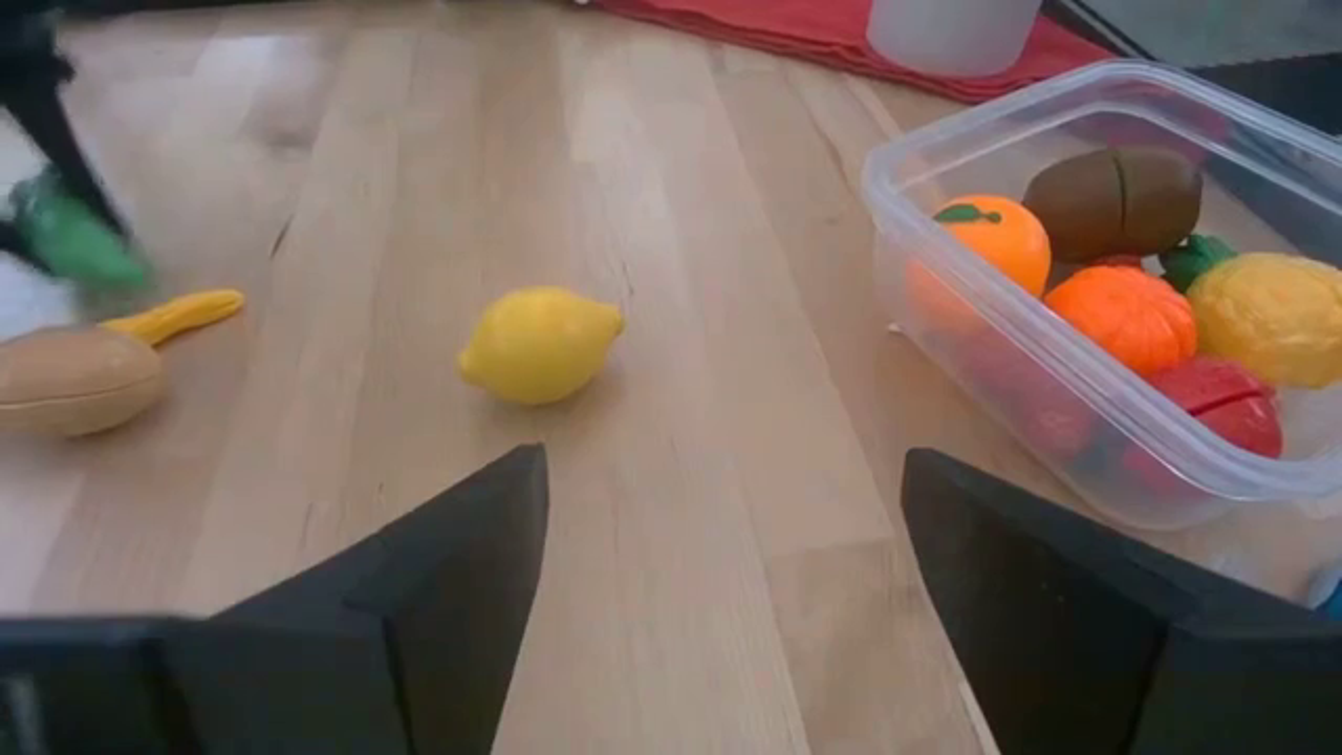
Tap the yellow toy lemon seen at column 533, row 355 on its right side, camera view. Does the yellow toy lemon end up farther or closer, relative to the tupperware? farther
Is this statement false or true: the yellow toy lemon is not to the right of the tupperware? true
